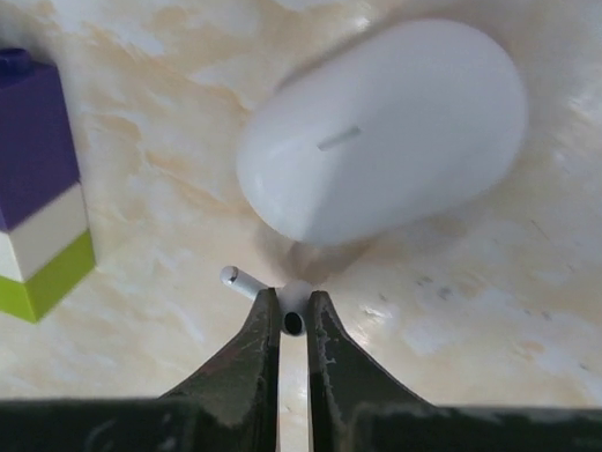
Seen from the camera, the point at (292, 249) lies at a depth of 15.4 centimetres.
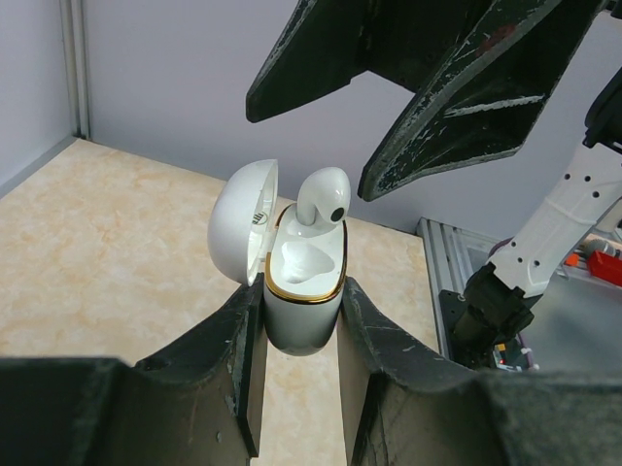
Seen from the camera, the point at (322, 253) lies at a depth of 12.3 centimetres.
